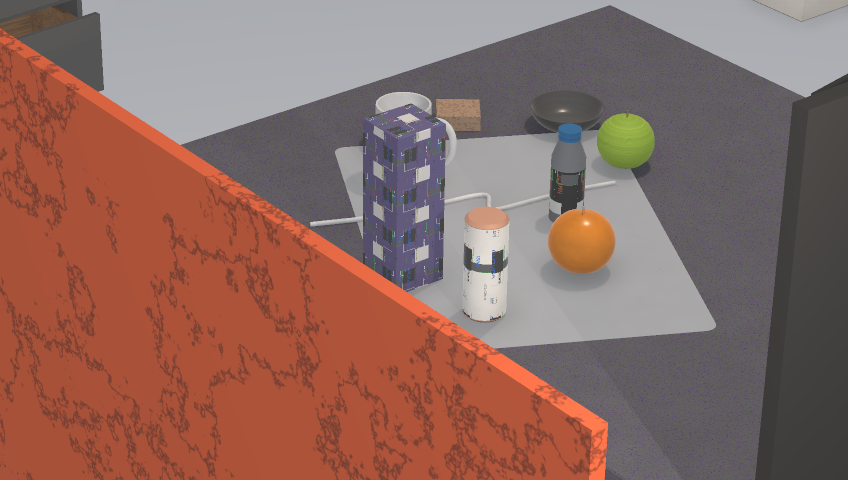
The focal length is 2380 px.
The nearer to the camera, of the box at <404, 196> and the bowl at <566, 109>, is the box.
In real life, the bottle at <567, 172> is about 0.1 m long.
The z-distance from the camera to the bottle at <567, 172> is 3.0 m.
